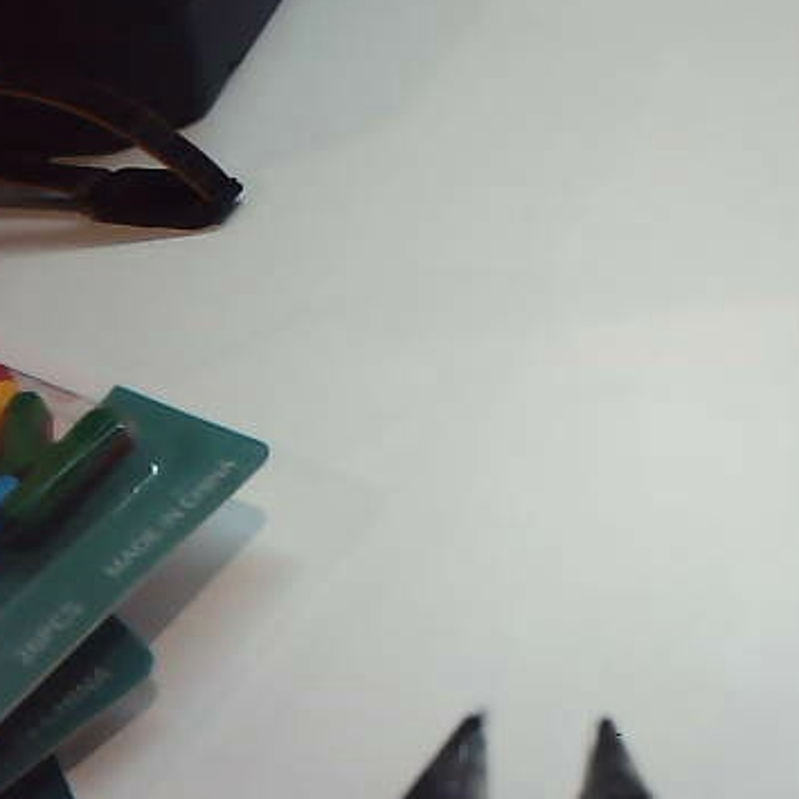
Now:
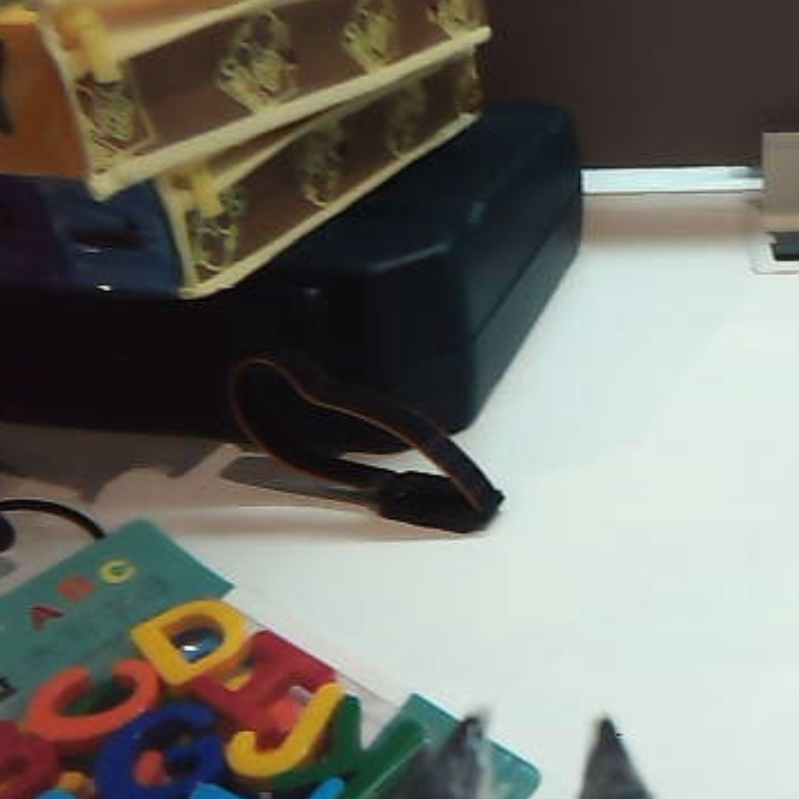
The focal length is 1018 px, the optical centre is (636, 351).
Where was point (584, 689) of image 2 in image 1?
[338, 371]
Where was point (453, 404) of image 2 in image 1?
[171, 88]
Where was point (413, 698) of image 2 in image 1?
[116, 392]
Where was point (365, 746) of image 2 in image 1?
[54, 442]
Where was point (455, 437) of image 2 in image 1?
[182, 128]
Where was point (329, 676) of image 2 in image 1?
[3, 375]
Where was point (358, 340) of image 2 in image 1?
[28, 11]
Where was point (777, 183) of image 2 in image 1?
out of view
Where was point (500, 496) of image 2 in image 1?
[236, 186]
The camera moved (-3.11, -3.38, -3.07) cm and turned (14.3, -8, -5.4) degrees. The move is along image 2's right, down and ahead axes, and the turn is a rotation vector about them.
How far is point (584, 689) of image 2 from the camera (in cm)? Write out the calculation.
In image 1: (338, 371)
Lens distortion: small
Without the rotation = (338, 371) rotated by (-14.3, 8, 5.4) degrees = (468, 605)
Shift in x = 468 − 584 = -116 px
Pixels from centre = 468 − 636 = -168 px
Depth = (focal length × move right − pixels from centre × move ahead) / shift = (1018 × (-3.11) − (-168) × (-3.07)) / (-116) = (-3165.98 − 515.76) / (-116) = -3681.74 / (-116) = 31.7 cm
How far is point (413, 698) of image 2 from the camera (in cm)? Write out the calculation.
In image 1: (116, 392)
Lens distortion: small
Without the rotation = (116, 392) rotated by (-14.3, 8, 5.4) degrees = (257, 602)
Shift in x = 257 − 413 = -156 px
Pixels from centre = 257 − 636 = -379 px
Depth = (focal length × move right − pixels from centre × move ahead) / shift = (1018 × (-3.11) − (-379) × (-3.07)) / (-156) = (-3165.98 − 1163.53) / (-156) = -4329.51 / (-156) = 27.8 cm
